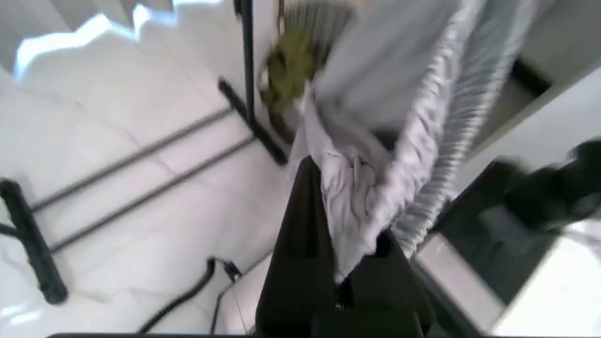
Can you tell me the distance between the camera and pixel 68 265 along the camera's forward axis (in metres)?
0.83

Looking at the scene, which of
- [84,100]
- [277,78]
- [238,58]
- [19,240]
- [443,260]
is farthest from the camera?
[238,58]

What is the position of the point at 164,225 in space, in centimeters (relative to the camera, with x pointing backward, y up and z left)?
(-90.6, -16.5, 40.2)

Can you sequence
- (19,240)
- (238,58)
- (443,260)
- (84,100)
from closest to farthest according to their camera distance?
(443,260), (19,240), (84,100), (238,58)

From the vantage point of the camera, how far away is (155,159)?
3.233 feet

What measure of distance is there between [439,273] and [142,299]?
76.0 centimetres

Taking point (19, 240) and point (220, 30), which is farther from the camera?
point (220, 30)

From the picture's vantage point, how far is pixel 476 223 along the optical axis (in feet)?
1.58

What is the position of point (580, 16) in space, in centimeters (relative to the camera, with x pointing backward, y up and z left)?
(-109.3, 55.5, -101.0)

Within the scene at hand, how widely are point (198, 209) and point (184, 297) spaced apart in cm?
25.1

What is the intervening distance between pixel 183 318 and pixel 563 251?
126.2cm

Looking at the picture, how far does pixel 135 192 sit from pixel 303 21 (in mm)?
763

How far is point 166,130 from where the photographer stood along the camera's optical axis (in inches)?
40.78

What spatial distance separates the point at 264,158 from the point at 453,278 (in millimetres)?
719

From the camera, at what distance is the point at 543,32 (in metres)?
1.19

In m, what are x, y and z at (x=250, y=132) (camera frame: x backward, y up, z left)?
(-1.069, 0.132, 0.172)

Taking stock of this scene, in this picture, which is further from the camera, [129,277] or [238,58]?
[238,58]

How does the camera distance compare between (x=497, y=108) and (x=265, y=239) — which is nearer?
(x=265, y=239)

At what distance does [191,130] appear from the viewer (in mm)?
1045

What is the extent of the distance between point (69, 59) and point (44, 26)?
11.8 centimetres

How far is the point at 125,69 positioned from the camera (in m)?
1.11

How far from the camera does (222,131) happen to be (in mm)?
1058

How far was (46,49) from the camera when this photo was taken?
1.09 m
